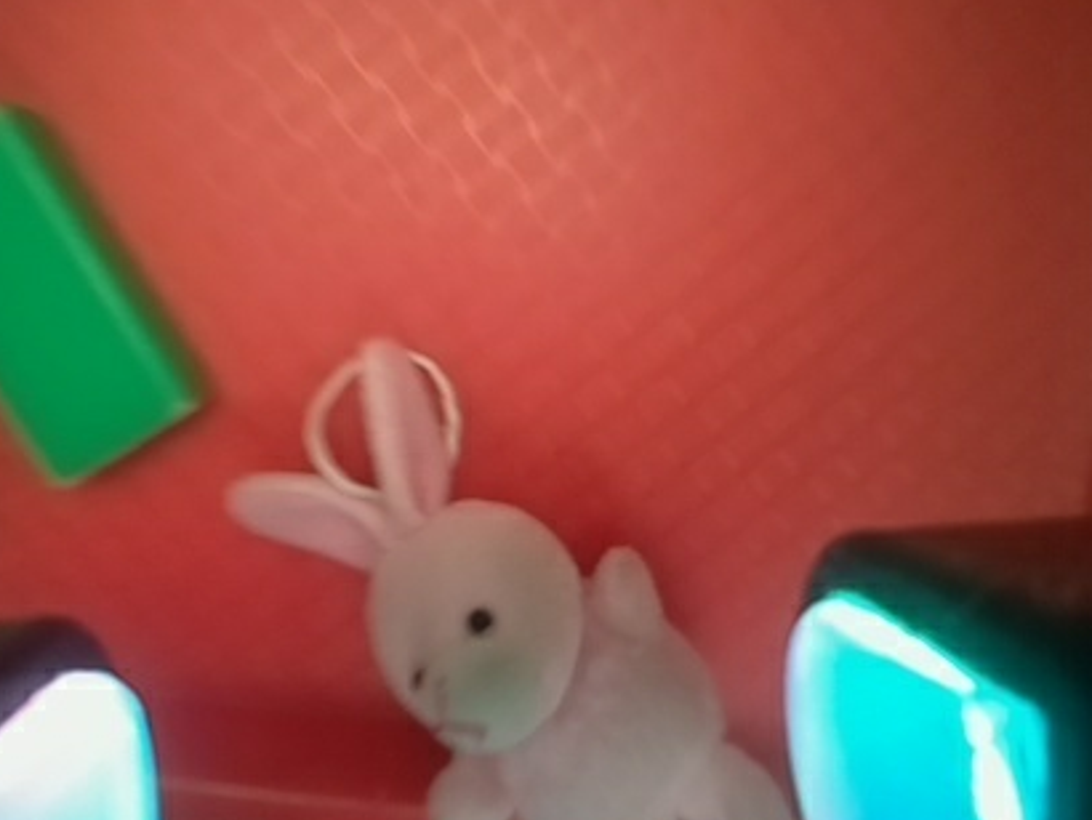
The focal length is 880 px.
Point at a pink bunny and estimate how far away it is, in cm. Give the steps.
Pixel: (576, 709)
Edge pixels: (419, 718), (648, 571)
Span in pixels = sqrt((648 - 419)^2 + (718 - 571)^2) = 272 px
Actual span ≈ 4.5 cm
Distance from the camera = focal length * actual span / span in pixels = 880 * 4.5 / 272 = 14.6 cm
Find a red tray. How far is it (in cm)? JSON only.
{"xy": [760, 83], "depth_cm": 15.6}
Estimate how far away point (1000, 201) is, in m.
0.159
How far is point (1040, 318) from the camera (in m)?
0.161
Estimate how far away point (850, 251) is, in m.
0.159
